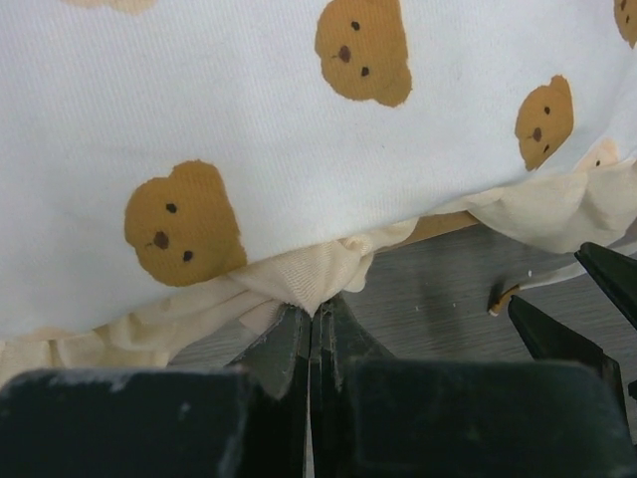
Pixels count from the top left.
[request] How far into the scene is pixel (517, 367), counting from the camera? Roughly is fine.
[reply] 0.03 metres
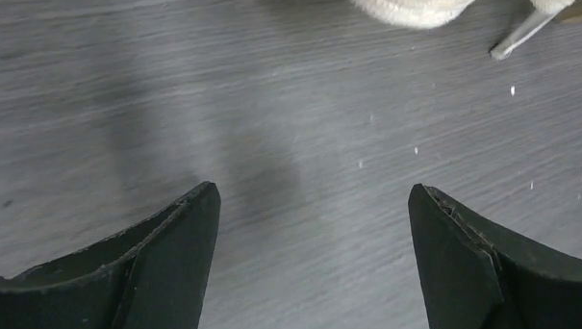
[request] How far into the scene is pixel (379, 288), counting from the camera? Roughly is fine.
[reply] 0.22 metres
